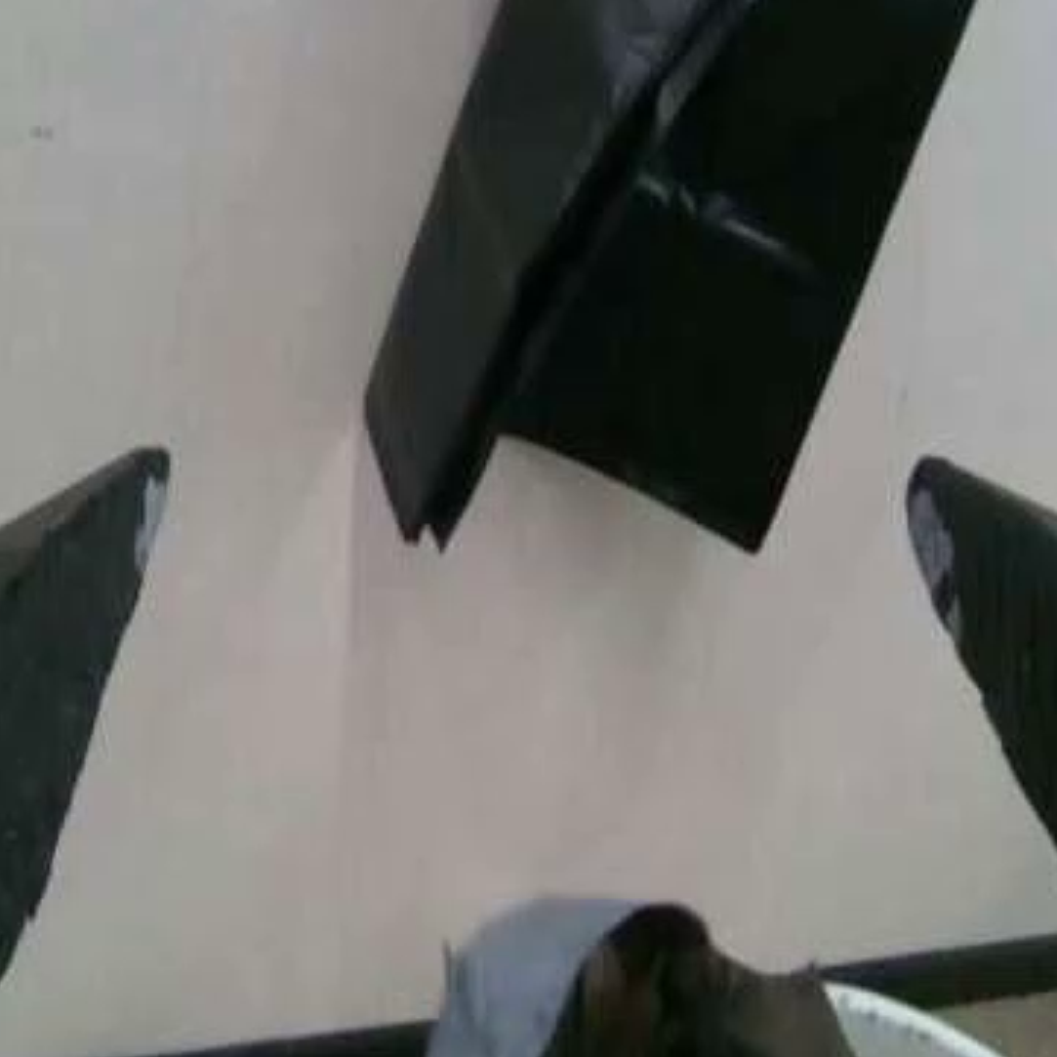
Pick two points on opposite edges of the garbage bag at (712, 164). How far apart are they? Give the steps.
Real span ≈ 20.8 cm
Edge pixels: (467, 100), (889, 211)
Span in pixels = √((889 - 467)² + (211 - 100)²) = 436 px
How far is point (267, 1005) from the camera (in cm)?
62.8
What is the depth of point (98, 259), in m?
0.42
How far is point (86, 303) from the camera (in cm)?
43.0
